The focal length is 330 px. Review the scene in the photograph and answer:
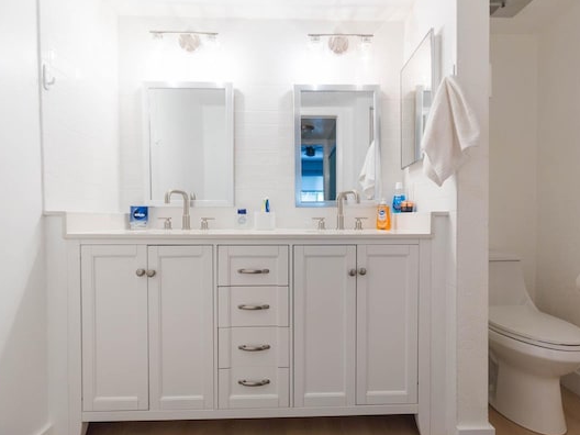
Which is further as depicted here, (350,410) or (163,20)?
(163,20)

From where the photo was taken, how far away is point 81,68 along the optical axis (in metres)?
1.70

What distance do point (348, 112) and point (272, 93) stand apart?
1.59 ft

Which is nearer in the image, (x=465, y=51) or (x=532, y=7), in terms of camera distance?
(x=465, y=51)

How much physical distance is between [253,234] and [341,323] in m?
0.56

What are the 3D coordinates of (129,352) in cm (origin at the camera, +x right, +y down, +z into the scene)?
(-70, 59, 144)

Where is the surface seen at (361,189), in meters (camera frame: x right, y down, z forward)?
(0.45, -0.17, 2.02)

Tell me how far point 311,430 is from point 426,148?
4.62 feet

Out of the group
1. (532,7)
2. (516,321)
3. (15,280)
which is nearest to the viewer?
(15,280)

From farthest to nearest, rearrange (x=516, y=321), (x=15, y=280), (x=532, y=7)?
1. (x=532, y=7)
2. (x=516, y=321)
3. (x=15, y=280)

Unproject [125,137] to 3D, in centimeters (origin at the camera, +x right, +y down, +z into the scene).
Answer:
(-100, -49, 206)

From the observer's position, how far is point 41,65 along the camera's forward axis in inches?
56.6

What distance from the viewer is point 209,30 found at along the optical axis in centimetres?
205

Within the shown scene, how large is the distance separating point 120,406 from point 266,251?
3.03 ft

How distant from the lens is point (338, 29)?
6.72 ft

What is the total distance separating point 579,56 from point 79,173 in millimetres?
2804

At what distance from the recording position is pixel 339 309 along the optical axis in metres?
1.45

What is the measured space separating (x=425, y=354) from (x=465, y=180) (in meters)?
0.79

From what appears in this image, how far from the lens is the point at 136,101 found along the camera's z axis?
2.06 metres

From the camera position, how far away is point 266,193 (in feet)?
6.73

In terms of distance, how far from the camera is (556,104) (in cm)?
196

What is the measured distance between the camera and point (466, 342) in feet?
4.50

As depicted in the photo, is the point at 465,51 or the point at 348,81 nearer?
the point at 465,51
